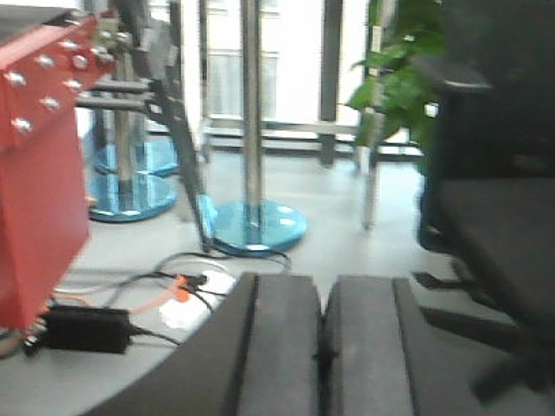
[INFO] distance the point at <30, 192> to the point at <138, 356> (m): 0.718
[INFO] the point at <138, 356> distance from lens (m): 1.498
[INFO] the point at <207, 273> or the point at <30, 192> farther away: point at <207, 273>
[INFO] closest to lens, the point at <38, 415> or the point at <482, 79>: point at <482, 79>
